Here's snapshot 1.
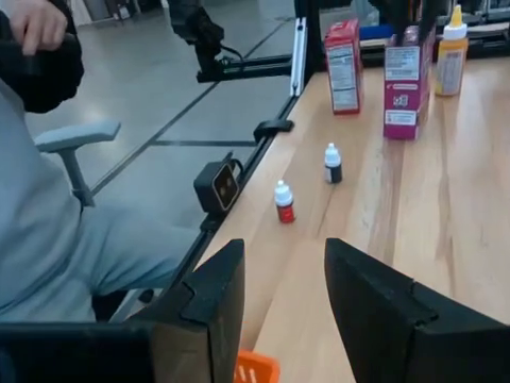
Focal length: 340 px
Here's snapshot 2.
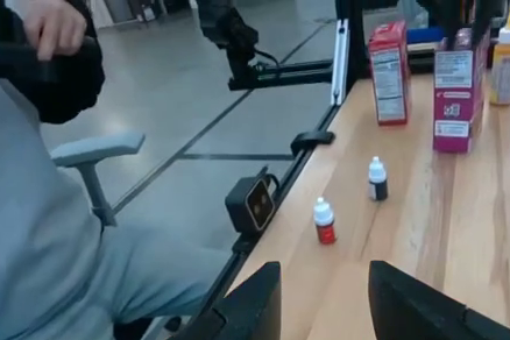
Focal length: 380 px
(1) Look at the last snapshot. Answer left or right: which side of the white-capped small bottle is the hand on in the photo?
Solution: Left.
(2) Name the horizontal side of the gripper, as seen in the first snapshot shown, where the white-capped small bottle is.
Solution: Right.
